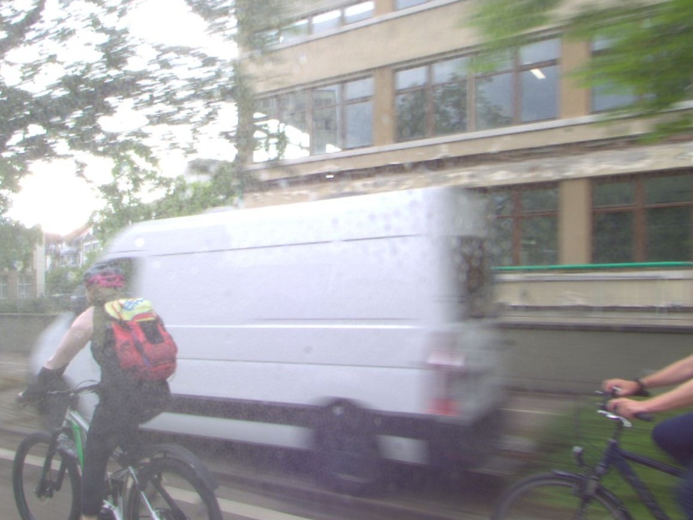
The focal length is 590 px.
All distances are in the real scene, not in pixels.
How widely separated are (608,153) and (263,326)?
14757 millimetres

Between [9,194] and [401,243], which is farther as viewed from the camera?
[9,194]

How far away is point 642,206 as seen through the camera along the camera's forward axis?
1689 centimetres

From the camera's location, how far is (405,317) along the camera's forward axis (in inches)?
183

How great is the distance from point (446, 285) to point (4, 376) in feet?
26.8

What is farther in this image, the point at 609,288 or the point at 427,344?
the point at 609,288

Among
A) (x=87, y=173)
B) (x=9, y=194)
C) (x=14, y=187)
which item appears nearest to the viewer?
(x=87, y=173)

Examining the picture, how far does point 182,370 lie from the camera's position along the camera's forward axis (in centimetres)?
286

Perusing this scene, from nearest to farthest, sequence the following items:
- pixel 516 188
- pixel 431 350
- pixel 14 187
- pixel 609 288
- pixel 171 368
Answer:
pixel 171 368 < pixel 431 350 < pixel 609 288 < pixel 516 188 < pixel 14 187

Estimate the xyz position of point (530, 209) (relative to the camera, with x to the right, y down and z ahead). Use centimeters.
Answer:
(650, -170, 2193)

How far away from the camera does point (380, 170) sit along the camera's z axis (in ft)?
66.6

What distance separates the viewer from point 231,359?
5.33 meters

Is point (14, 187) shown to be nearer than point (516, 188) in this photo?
No

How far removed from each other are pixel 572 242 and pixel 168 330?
53.3 feet

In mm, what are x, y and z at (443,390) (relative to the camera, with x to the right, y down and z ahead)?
(732, 955, 4516)

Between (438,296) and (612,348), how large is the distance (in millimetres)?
5002

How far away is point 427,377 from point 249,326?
1.70 m

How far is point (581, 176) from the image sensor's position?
17.4 m

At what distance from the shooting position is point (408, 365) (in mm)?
4597

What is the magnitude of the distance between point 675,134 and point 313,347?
17.9 ft

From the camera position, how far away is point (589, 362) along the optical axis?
8.60 meters

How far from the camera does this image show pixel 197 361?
115 inches

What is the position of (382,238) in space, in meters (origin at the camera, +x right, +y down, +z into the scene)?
(0.28, -0.16, 4.85)
